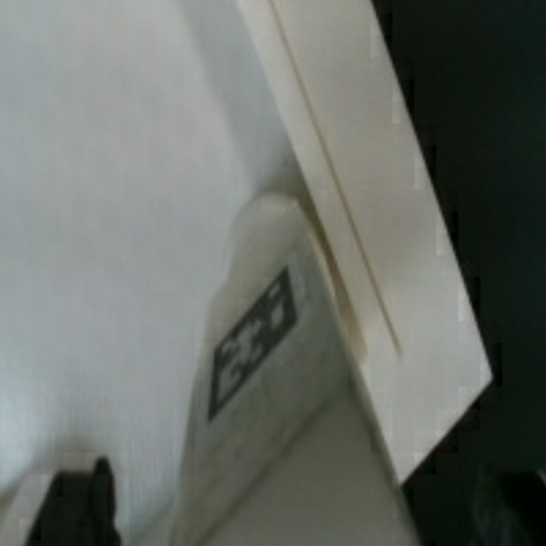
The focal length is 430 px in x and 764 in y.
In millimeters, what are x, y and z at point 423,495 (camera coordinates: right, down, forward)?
(57, 48, 167)

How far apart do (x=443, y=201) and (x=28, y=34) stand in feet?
0.447

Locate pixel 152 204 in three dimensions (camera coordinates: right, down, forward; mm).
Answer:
(-40, -13, 143)

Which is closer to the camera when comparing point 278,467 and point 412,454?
point 278,467

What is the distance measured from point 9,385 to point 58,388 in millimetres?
17

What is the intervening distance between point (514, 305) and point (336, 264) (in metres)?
0.075

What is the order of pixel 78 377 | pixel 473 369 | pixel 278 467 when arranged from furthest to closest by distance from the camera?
pixel 78 377, pixel 473 369, pixel 278 467

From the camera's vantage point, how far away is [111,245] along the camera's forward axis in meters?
0.144

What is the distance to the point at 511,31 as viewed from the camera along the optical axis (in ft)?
0.460

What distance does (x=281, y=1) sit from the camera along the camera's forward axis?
0.111 m

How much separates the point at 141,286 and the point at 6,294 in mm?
45

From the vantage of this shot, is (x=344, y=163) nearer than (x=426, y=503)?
Yes

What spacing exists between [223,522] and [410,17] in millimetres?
113

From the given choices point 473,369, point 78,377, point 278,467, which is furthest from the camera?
point 78,377

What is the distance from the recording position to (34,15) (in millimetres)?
131

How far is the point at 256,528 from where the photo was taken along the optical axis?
6.0 centimetres

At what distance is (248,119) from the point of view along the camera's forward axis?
140 millimetres

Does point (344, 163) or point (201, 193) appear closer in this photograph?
point (344, 163)

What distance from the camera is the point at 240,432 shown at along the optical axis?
70 mm

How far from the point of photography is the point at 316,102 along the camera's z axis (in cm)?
11.5

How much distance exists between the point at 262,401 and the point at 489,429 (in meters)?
0.126

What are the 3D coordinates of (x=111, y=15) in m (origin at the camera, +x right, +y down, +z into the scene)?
(-0.050, -0.045, 0.133)

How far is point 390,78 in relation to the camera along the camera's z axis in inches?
4.51
